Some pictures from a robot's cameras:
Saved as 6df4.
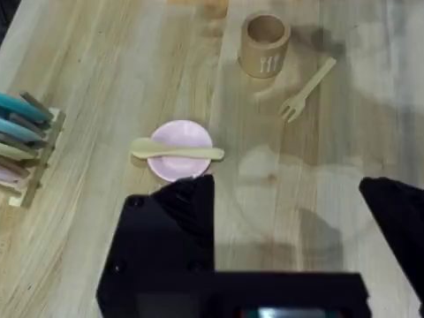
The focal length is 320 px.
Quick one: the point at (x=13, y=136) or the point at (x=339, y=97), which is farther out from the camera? The point at (x=339, y=97).
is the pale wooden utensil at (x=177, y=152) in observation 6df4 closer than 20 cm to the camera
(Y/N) N.
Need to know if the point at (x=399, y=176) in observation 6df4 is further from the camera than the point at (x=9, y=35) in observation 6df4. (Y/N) N.
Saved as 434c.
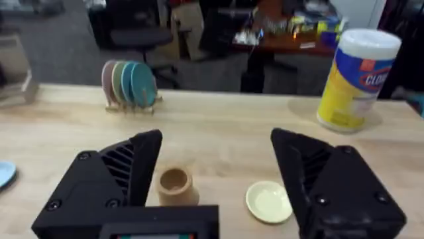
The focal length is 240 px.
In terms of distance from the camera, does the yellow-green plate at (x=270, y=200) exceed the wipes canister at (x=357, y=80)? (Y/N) N.
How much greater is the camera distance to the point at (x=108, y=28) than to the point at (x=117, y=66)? Approx. 246.1 cm.
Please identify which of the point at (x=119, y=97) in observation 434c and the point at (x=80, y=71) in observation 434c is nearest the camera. The point at (x=119, y=97) in observation 434c.
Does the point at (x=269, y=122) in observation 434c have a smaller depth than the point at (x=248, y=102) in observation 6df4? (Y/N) N.
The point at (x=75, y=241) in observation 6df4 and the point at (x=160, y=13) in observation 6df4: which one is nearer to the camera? The point at (x=75, y=241) in observation 6df4.
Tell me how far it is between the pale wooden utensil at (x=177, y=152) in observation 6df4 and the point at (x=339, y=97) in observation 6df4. Approx. 21.8 cm.
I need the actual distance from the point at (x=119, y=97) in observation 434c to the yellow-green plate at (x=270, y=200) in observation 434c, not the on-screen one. Approx. 41.7 cm.
